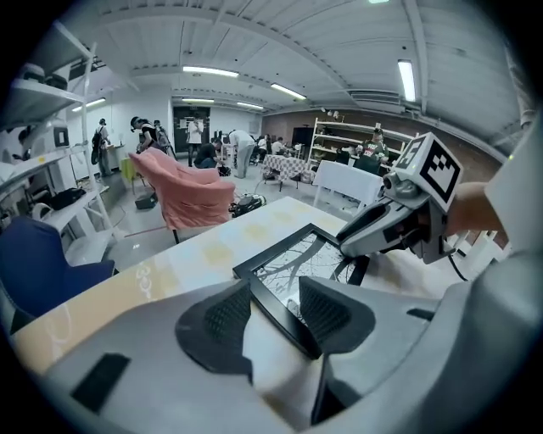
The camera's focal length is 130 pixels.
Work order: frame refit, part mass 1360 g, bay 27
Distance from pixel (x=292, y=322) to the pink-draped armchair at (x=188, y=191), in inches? ~35.3 inches
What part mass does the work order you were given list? 1360 g
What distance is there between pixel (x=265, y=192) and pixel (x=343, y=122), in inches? ~137.4 inches
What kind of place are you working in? You are in a large, busy indoor workshop-like room with tables, shelves and several people.
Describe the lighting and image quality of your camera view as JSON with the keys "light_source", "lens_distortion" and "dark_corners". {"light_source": "ceiling strip lights", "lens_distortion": "strong fisheye", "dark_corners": true}
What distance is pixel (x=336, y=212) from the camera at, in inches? ~92.8 inches
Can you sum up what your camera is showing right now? Gripper jaws are at a black-framed picture on a light table, with another hand-held gripper at its far side and a room of people, chairs and shelves behind.
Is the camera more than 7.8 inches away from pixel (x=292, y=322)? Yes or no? no
